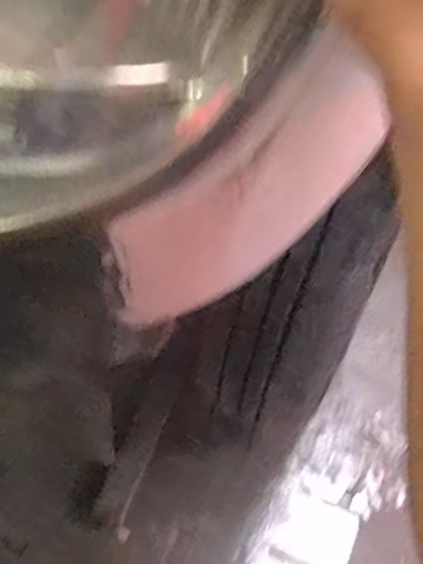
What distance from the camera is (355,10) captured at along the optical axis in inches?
10.92

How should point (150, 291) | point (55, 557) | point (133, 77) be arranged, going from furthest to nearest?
point (55, 557) → point (150, 291) → point (133, 77)

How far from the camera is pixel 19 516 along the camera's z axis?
909 mm

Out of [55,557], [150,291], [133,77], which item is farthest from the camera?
[55,557]

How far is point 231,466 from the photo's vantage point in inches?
37.21

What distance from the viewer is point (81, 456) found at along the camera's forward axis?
0.95 metres

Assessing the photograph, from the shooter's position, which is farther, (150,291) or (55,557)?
(55,557)

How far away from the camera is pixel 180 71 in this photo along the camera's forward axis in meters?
0.31

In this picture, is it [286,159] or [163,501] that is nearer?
[286,159]

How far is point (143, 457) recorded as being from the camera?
37.45 inches

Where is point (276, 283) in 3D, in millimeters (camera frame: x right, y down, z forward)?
(87, 5, 961)

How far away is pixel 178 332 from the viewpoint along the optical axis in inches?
38.63

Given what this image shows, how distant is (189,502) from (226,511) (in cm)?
5.5

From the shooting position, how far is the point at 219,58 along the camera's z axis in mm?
319

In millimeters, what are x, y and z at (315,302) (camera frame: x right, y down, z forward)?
(140, 31, 961)

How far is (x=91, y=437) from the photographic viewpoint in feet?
3.15

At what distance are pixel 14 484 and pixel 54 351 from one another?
205 mm

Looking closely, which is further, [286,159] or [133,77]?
[286,159]

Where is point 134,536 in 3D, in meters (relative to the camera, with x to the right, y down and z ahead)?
(-0.107, 0.361, 0.911)

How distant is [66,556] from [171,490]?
17.7cm

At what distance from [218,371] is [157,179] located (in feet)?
2.23

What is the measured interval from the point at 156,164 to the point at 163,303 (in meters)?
0.08

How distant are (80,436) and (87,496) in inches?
3.50
